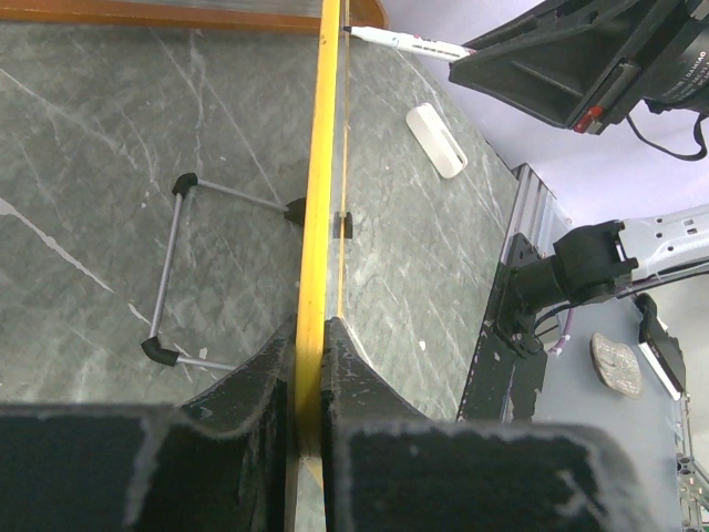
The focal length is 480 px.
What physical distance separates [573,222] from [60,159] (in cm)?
84.2

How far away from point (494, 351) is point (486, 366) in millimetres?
27

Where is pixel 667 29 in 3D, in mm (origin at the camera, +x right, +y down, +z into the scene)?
(162, -123, 253)

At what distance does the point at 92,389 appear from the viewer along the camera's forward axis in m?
0.290

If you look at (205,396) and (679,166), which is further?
(679,166)

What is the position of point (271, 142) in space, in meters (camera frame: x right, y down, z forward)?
(-0.082, -0.122, 0.469)

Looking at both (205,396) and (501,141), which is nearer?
(205,396)

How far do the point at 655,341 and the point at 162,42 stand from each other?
3.096 ft

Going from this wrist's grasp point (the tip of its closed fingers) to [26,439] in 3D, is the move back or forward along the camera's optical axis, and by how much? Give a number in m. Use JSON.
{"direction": "back", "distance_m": 0.116}

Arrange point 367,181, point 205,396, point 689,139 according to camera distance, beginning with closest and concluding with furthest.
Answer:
1. point 205,396
2. point 367,181
3. point 689,139

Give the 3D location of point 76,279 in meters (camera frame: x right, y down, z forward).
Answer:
(-0.184, 0.009, 0.306)

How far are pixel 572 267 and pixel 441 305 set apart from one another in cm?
16.6

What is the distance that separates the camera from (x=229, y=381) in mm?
94

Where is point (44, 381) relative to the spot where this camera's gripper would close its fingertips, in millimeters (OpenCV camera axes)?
(-173, 51, 126)

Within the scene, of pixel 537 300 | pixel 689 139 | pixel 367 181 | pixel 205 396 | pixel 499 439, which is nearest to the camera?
pixel 499 439

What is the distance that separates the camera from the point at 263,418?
0.248 feet

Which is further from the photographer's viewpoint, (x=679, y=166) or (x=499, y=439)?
(x=679, y=166)

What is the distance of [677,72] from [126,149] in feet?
1.213

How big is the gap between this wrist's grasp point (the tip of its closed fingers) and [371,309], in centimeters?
33.3

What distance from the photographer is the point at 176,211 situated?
0.372 m

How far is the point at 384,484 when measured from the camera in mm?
32

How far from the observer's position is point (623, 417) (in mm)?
753

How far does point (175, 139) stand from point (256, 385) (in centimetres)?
35.7

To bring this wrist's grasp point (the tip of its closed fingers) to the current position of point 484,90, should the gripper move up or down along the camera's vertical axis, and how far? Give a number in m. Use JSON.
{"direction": "up", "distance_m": 0.130}

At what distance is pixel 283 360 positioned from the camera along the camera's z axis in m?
0.107

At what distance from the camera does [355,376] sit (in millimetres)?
98

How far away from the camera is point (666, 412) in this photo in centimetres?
87.2
